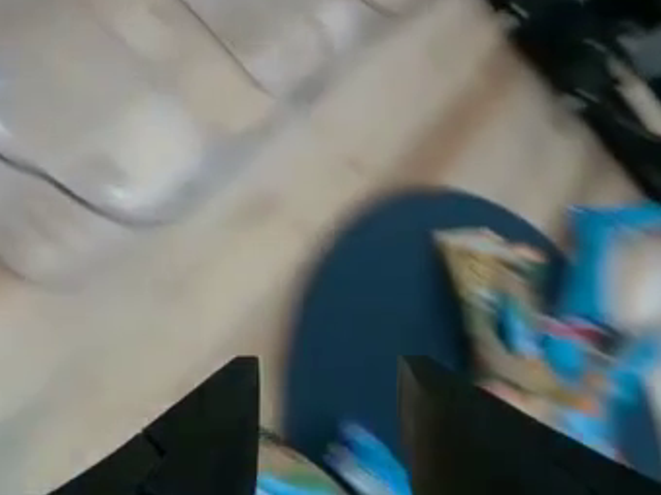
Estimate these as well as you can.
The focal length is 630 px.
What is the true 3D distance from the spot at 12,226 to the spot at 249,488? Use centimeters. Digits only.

25.1

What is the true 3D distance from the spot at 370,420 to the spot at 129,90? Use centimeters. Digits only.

24.1

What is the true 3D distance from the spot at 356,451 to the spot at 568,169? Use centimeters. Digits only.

41.5

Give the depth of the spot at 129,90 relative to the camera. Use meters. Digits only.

0.363

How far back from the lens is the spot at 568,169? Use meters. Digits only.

0.637

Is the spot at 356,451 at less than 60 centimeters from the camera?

Yep.

